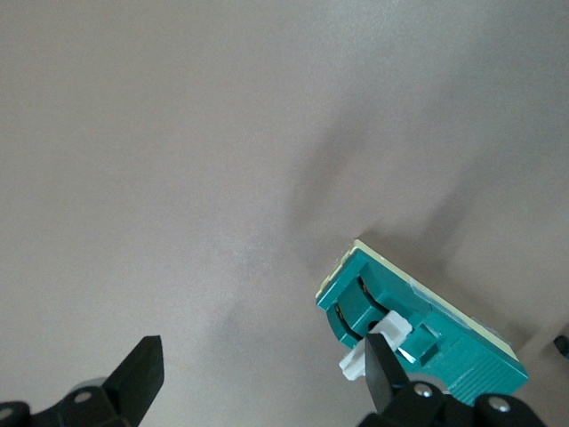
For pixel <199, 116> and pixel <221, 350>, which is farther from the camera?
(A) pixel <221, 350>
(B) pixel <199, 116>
(A)
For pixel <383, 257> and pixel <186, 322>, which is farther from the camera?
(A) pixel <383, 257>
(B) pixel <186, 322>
(B)
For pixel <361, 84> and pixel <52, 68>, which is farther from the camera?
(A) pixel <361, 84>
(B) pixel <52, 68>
(B)
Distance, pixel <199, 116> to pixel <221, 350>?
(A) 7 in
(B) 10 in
(A)
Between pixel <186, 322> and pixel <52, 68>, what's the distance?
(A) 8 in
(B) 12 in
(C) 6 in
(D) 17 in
(A)
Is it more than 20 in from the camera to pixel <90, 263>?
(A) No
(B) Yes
(A)
